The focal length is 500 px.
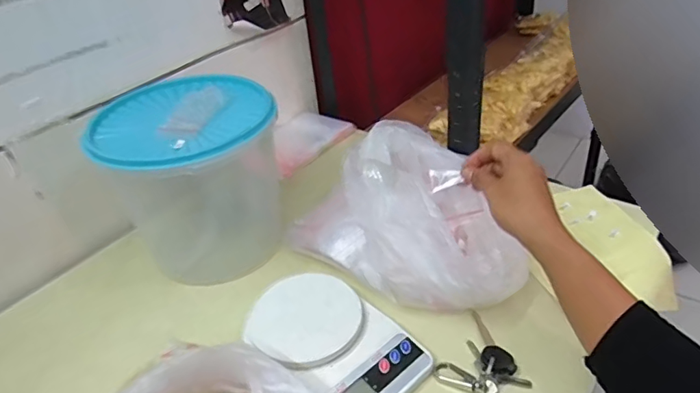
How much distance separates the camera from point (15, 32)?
53.8cm

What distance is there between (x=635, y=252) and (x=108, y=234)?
67.6 centimetres

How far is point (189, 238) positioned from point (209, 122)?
0.161 meters

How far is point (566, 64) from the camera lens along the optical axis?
1056 millimetres

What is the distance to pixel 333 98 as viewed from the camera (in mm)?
921

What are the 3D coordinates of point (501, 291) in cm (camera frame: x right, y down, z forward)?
(15.6, 9.7, 51.1)

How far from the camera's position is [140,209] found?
0.590 meters

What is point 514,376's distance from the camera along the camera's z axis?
0.465 m

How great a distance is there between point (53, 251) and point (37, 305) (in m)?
0.071

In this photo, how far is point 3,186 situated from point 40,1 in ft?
0.709

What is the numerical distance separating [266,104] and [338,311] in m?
0.249

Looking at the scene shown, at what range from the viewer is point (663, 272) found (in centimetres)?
56.4

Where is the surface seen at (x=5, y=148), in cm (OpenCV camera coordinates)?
(-39.6, -5.5, 57.3)

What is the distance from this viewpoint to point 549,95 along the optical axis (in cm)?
108.9

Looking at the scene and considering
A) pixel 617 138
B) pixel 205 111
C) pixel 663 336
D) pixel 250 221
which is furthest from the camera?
pixel 617 138

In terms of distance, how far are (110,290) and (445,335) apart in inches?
16.00

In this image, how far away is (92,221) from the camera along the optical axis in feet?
2.177

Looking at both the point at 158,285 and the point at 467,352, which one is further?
the point at 158,285

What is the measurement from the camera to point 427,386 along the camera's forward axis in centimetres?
46.6

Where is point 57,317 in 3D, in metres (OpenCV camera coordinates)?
(-0.346, 0.143, 0.590)

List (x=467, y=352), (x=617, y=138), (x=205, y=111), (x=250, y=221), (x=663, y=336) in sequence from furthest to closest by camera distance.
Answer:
(x=617, y=138)
(x=250, y=221)
(x=205, y=111)
(x=467, y=352)
(x=663, y=336)

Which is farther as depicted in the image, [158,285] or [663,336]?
[158,285]

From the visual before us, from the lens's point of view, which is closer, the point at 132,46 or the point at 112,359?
the point at 112,359
